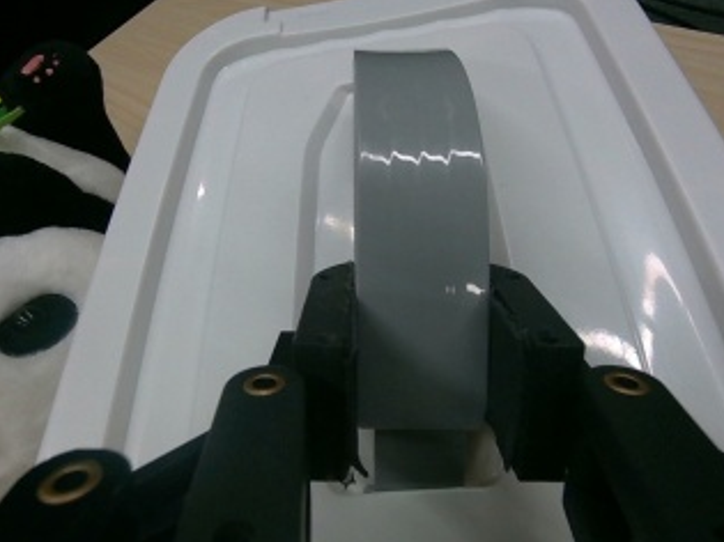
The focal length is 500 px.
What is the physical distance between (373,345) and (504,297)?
1.01 inches

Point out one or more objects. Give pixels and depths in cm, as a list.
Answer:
- white lid (630, 226): 16.1 cm
- grey handle (414, 203): 9.4 cm

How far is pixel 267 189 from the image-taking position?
0.20 metres

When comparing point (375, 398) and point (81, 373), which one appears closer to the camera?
point (375, 398)

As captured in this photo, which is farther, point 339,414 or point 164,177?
point 164,177

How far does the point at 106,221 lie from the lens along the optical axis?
0.25m

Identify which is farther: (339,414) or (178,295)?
(178,295)

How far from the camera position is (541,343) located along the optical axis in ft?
0.24

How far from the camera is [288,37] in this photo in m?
0.23

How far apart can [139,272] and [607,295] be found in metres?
0.16

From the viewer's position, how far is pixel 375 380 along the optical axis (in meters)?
0.10

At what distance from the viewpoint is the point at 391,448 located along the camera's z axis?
0.11 meters

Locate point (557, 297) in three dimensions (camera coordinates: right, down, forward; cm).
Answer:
(6.0, 0.8, 15.2)

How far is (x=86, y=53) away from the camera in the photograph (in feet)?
0.83

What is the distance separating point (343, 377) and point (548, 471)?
3.6 cm

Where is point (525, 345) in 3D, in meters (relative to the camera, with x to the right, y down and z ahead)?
(0.024, 0.011, 0.074)

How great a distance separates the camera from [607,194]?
0.552 ft

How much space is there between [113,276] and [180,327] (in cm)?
3.2
